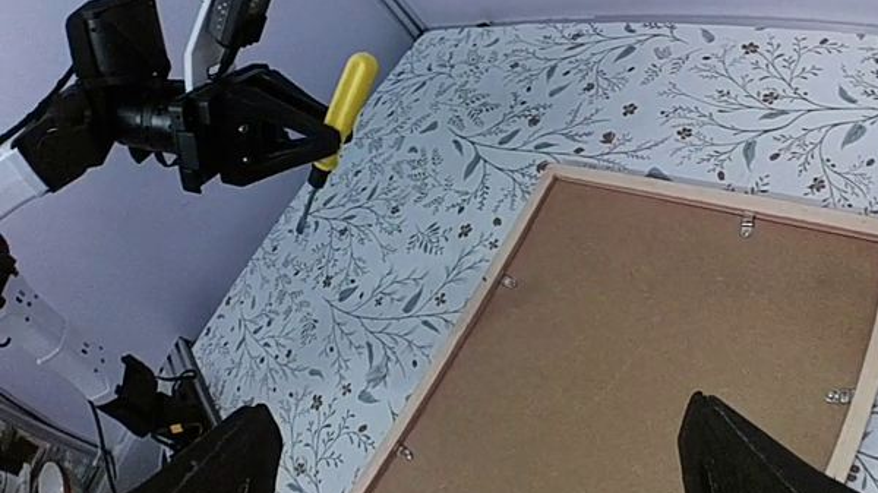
Splitting the picture with one vertical line so the metal clip located at (747, 231) and the screwdriver located at (359, 75) land on different sides, which side gets the metal clip located at (747, 231): right or left?
Answer: right
From the viewpoint of someone looking out from the camera, is the metal clip located at (747, 231) on their right or left?
Answer: right
Would a small leftward step of the gripper, as seen by the wrist camera, shrink its side-to-side gap to the screwdriver located at (359, 75)?
Answer: yes
